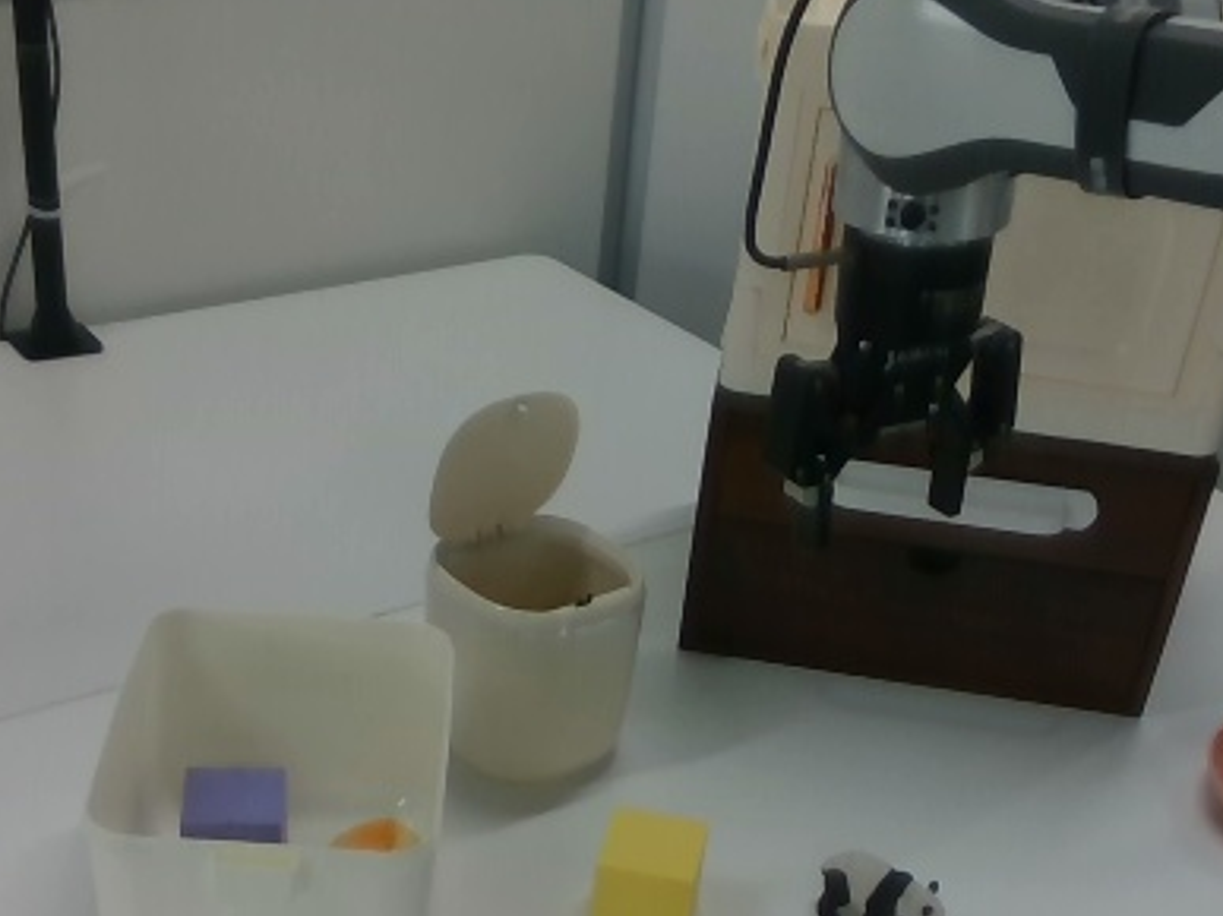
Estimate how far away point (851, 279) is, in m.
0.956
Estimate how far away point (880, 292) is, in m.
0.943
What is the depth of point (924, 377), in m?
0.992
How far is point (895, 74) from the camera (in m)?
0.765
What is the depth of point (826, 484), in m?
0.995
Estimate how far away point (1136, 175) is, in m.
0.714
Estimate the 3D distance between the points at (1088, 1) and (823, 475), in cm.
28.2
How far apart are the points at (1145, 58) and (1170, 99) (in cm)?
1.8
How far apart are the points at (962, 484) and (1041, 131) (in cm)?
32.6
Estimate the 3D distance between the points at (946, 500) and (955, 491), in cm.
1.1
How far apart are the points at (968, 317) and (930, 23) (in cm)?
22.1
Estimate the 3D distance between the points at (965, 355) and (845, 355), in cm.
7.0
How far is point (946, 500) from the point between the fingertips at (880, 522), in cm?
4.3
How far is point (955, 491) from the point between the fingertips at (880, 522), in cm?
4.5
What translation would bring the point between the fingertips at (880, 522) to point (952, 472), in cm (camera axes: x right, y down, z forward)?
4.0, -2.8, 0.2
